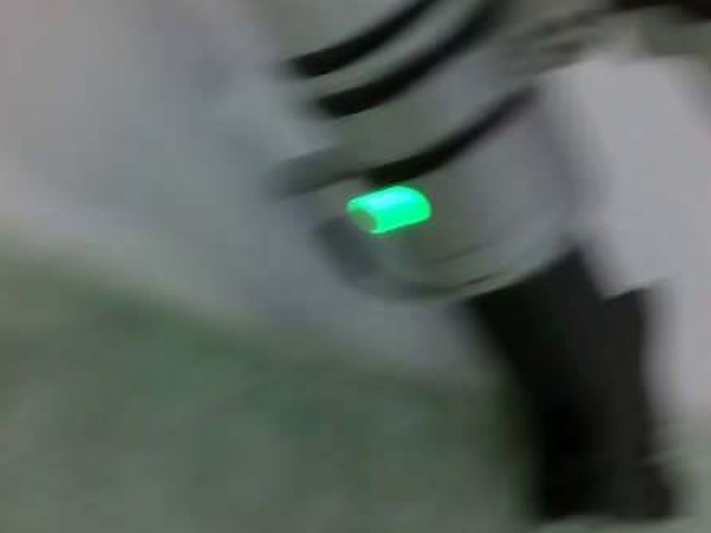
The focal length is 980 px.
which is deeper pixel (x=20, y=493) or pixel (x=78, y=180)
pixel (x=78, y=180)
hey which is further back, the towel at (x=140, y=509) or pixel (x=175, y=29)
pixel (x=175, y=29)
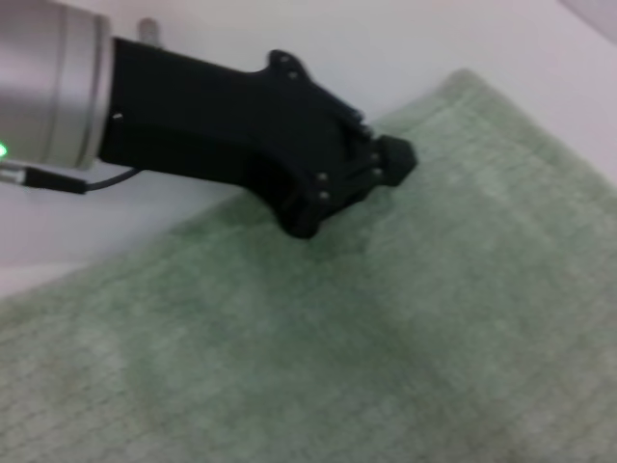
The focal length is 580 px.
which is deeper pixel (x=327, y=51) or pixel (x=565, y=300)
pixel (x=327, y=51)
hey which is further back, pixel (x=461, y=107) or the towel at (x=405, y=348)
pixel (x=461, y=107)
